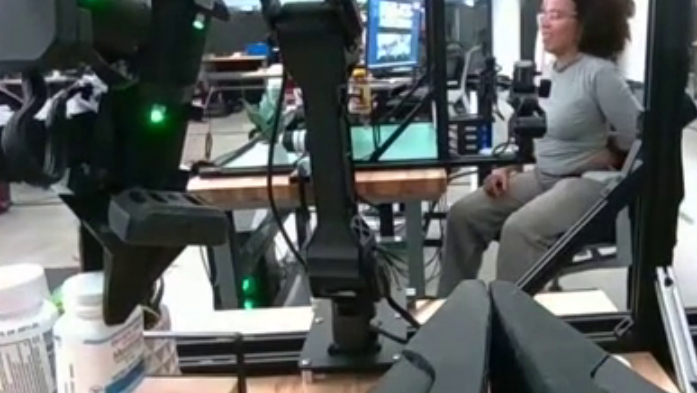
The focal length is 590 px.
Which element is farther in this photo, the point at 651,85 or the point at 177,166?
the point at 651,85

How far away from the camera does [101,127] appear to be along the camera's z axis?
352mm

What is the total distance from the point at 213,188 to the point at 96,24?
1.48 metres

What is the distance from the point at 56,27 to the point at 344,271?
43.6 cm

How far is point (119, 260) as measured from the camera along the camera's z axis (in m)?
0.38

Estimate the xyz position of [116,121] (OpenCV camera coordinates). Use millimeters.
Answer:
(-128, -42, 353)

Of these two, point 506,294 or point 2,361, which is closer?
point 506,294

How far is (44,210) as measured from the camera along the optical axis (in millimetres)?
4785

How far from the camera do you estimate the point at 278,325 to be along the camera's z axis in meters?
0.84

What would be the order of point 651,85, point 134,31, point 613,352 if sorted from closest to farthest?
point 134,31 → point 651,85 → point 613,352

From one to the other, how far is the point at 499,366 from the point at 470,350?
1.5 centimetres

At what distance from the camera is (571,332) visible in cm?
7.8

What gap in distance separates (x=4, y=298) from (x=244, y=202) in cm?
136.6

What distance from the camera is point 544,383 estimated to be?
0.213ft

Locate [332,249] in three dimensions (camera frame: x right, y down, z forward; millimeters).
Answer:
(-16, 60, 673)

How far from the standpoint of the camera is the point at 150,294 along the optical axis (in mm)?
416

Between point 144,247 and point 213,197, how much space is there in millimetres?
1408

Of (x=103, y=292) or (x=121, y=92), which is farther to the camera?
(x=103, y=292)

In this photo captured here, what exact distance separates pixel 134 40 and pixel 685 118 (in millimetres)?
554

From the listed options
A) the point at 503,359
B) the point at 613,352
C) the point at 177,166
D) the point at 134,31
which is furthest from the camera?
the point at 613,352

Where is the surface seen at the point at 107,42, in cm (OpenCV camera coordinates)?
(-11.8, -7.7, 31.4)

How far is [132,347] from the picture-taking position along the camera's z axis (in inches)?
17.53

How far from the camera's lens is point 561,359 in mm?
69
